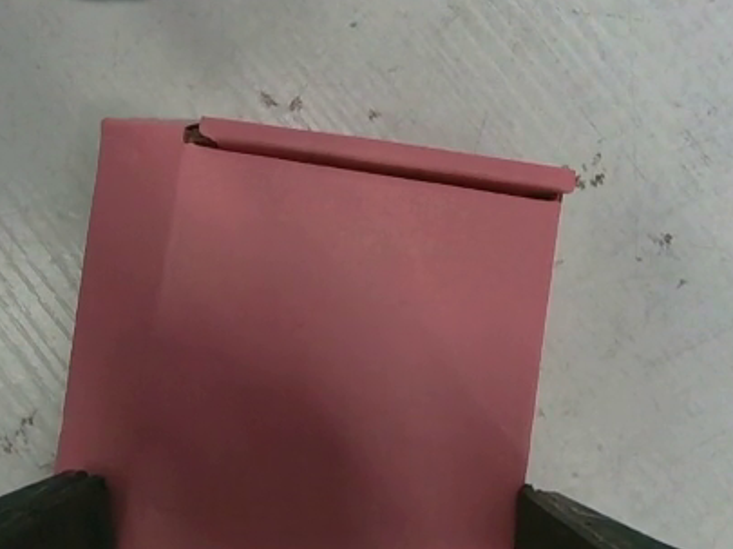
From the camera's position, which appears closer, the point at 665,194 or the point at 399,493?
the point at 399,493

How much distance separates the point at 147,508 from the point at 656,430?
0.408ft

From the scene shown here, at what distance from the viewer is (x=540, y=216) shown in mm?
157

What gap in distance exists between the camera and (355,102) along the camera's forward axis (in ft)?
0.559

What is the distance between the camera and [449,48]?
0.569ft

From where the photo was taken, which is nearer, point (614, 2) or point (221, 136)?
point (221, 136)

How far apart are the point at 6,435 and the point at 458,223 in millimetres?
114

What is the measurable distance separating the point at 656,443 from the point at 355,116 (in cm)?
11.1

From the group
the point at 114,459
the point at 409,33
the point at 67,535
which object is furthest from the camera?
the point at 409,33

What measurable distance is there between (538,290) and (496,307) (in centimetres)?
1.0

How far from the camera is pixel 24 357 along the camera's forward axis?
0.529ft

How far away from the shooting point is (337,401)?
152 mm

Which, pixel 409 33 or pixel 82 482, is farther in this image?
pixel 409 33

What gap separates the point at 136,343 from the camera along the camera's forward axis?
14.8 cm

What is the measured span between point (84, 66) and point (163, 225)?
48mm

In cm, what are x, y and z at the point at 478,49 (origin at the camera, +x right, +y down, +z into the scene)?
(2.8, -5.6, 17.5)

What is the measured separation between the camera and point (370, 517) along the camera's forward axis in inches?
6.10

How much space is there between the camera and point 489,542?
158 millimetres

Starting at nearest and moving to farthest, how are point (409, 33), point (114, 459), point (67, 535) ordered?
point (67, 535)
point (114, 459)
point (409, 33)

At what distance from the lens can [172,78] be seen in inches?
6.41

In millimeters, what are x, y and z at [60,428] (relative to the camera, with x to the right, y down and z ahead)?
(-70, 35, 161)

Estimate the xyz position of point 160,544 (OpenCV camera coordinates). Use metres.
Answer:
(-0.043, 0.056, 0.150)

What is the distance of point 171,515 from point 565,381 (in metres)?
0.099
